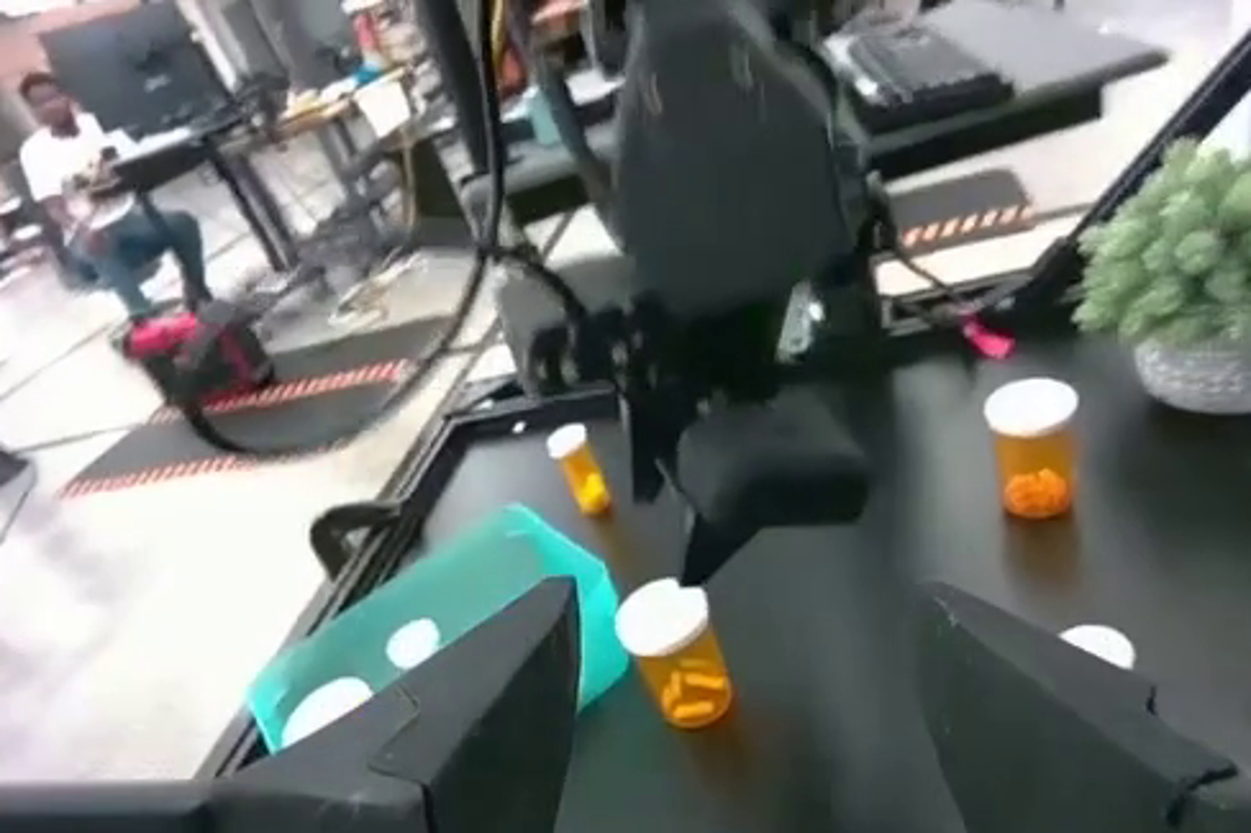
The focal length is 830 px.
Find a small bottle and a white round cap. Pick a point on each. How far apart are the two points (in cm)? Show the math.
Small bottle: at (662, 616), depth: about 39.2 cm
White round cap: at (1034, 401), depth: about 44.1 cm
Offset across the image: about 22.4 cm
Depth offset = 44.1 - 39.2 = 4.9 cm
Straight-line distance = sqrt(offset across the image^2 + depth offset^2) = sqrt(22.4^2 + 4.9^2) = 22.9 cm
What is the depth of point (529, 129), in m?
0.99
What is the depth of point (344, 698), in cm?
41.4
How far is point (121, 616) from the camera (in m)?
2.38
